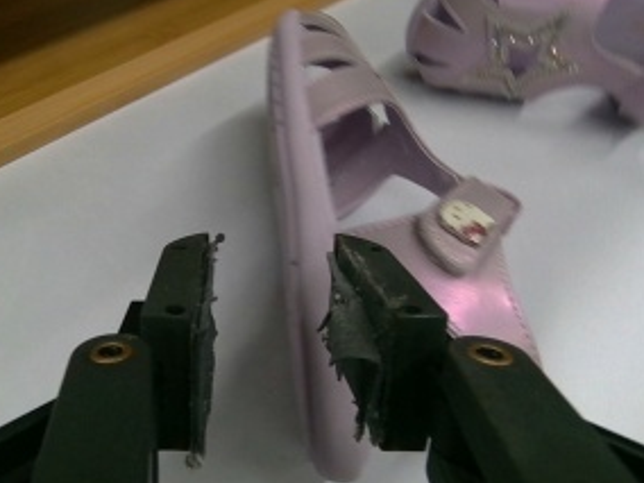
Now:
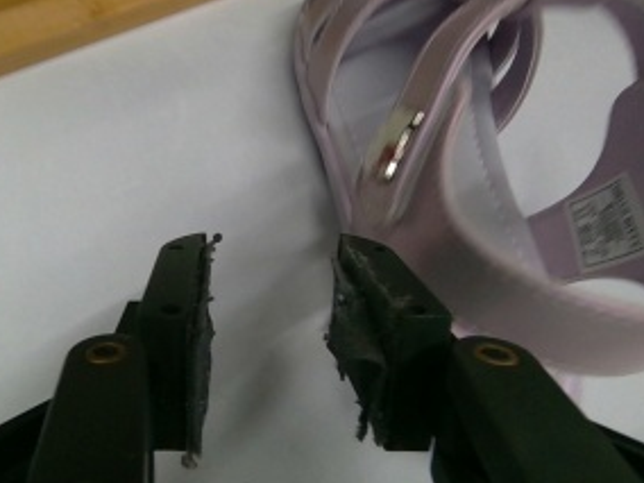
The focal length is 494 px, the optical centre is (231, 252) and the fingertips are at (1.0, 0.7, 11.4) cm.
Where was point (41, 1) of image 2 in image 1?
out of view
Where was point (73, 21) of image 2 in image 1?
out of view
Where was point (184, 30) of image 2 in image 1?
[34, 167]
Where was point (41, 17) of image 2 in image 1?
out of view
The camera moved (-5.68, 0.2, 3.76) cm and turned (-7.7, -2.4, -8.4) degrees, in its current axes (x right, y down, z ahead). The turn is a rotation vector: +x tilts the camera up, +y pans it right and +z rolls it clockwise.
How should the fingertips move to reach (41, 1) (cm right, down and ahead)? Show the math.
Match in image 1: out of view, so can't triangulate
Depth ≈ 18.1 cm
Right of the camera = (x - centre x) · depth / focal length = (41 - 231) · 18.1 / 494 = -7.0 cm
Down from the camera = (y - centre y) · depth / focal length = (1 - 252) · 18.1 / 494 = -9.2 cm
Offset = (right, down, depth) - fingertips = (-7.0, -9.2, 18.1) - (1.0, 0.7, 11.4) = (-8.0, -9.9, 6.7) cm
Would closing now pinch that exact spot? no
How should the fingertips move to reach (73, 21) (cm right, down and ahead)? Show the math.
Match in image 1: out of view, so can't triangulate
Depth ≈ 17.8 cm
Right of the camera = (x - centre x) · depth / focal length = (73 - 231) · 17.8 / 494 = -5.7 cm
Down from the camera = (y - centre y) · depth / focal length = (21 - 252) · 17.8 / 494 = -8.3 cm
Offset = (right, down, depth) - fingertips = (-5.7, -8.3, 17.8) - (1.0, 0.7, 11.4) = (-6.7, -9.0, 6.4) cm
Would closing now pinch that exact spot? no
